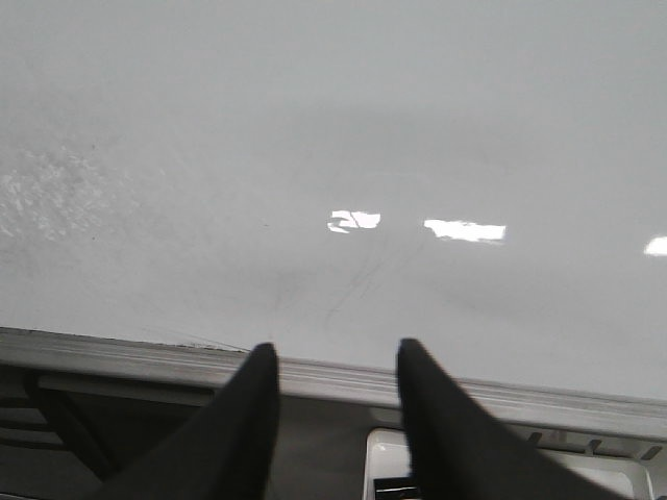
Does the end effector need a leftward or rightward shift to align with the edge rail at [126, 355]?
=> Looks like left.
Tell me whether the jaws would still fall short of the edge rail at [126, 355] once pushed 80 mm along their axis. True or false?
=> True.
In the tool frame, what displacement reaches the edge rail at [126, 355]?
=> Move the gripper 112 mm to the left, 85 mm down and 140 mm forward.
